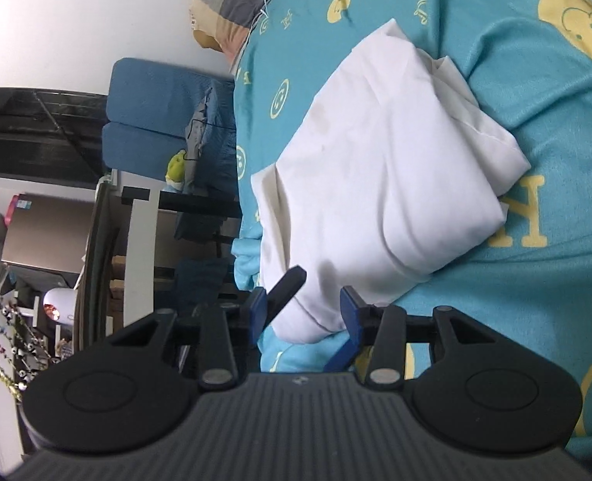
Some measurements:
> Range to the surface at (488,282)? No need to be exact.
15 centimeters
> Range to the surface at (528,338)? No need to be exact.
12 centimeters
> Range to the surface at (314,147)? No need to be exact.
26 centimeters
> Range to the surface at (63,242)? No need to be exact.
156 centimeters
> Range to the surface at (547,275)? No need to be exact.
12 centimeters
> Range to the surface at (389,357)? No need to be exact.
7 centimeters
